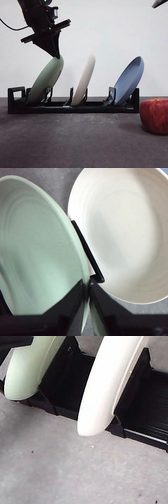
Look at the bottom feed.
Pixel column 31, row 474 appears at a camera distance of 49.3cm.
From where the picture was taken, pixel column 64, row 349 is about 49.3cm away.
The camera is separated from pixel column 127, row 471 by 44.1cm.
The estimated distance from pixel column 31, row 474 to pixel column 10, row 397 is 13.0cm.
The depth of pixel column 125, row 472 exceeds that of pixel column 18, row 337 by 7.0cm.
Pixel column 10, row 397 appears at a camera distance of 43.8cm.
